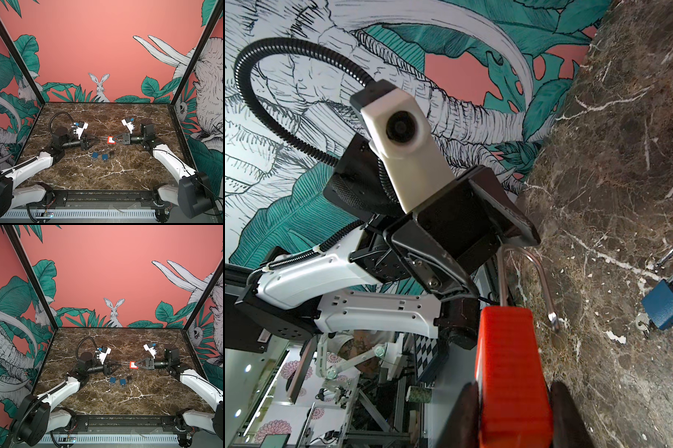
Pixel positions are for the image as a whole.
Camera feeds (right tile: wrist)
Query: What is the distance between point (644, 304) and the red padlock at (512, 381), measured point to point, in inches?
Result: 10.3 inches
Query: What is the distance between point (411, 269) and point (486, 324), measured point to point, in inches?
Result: 5.3 inches
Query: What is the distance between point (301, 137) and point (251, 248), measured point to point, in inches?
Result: 11.8 inches
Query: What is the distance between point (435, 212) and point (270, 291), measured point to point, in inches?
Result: 12.6 inches
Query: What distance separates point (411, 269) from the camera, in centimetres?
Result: 23.1 centimetres
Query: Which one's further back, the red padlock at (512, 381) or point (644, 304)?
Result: point (644, 304)
